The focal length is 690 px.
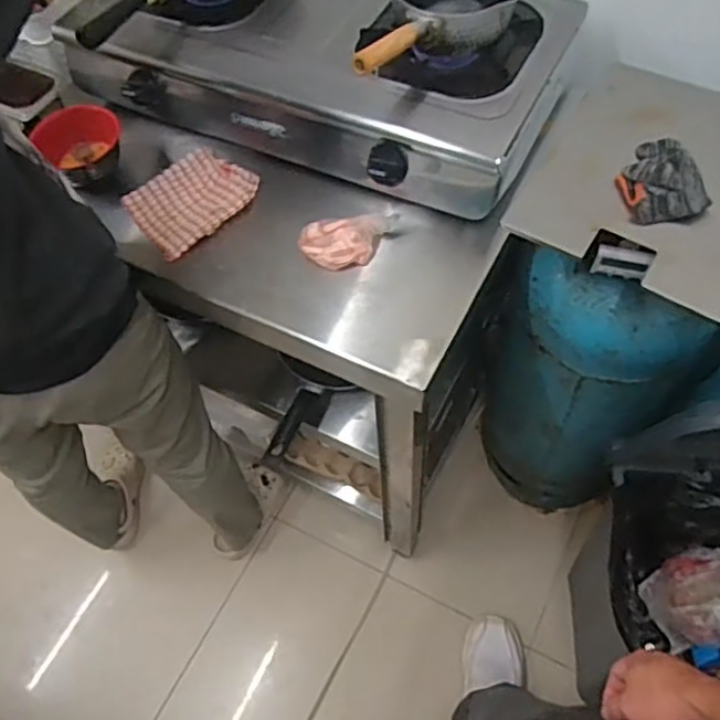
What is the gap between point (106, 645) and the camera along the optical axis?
4.591ft

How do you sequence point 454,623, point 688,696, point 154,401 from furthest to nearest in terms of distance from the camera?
point 454,623 > point 154,401 > point 688,696

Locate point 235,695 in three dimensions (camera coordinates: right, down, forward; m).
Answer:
(-0.244, 0.658, 1.353)

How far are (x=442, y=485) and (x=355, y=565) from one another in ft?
0.822

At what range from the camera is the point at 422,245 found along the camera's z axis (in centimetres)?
92.7

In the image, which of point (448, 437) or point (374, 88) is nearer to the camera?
point (374, 88)

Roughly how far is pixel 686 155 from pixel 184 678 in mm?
1279

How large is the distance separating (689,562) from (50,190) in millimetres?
1067

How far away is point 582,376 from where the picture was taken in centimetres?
97.7

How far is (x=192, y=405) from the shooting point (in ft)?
3.632

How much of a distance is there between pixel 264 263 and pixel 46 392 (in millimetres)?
321

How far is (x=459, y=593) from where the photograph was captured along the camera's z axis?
4.652 feet

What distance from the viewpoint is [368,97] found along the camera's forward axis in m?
0.899

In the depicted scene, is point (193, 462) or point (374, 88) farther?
point (193, 462)

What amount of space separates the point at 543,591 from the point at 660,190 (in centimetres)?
95.3

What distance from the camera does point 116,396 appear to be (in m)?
0.938

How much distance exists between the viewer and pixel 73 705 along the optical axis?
4.455 ft

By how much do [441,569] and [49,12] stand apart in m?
1.219

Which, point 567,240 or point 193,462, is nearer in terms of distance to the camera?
point 567,240

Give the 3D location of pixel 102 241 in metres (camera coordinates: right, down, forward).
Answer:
(-0.316, -0.145, 0.844)

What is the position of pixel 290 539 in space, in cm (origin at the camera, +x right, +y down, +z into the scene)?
(-14.9, 38.8, 149.0)

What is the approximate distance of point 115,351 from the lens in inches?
35.65

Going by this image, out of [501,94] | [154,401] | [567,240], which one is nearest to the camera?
[567,240]
